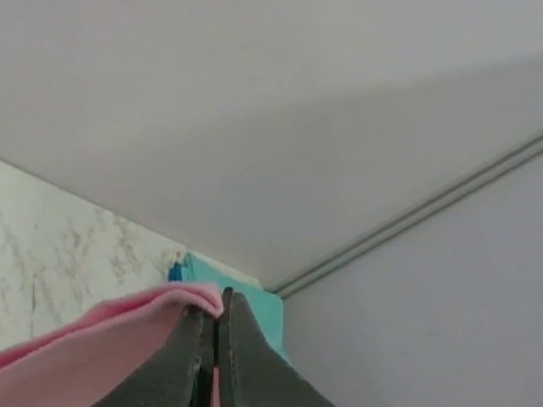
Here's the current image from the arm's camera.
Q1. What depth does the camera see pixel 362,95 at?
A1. 0.900 m

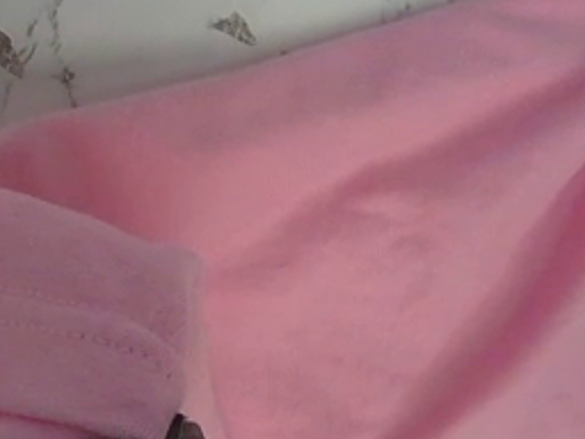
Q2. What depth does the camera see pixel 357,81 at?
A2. 0.257 m

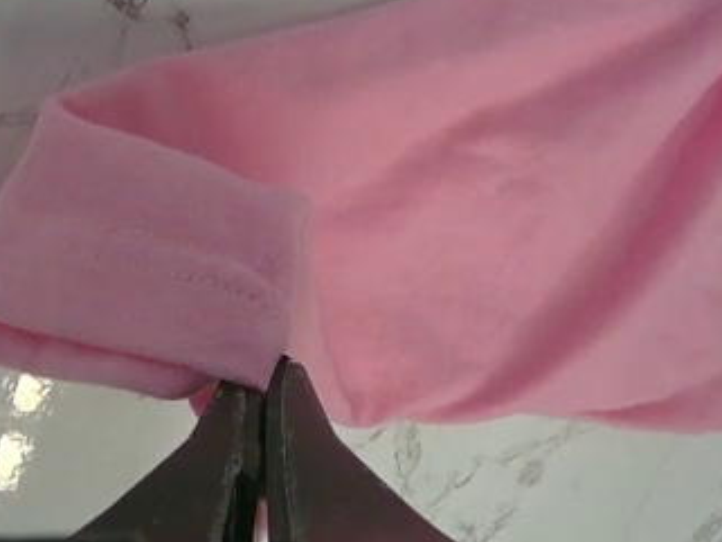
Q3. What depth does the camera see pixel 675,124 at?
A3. 0.290 m

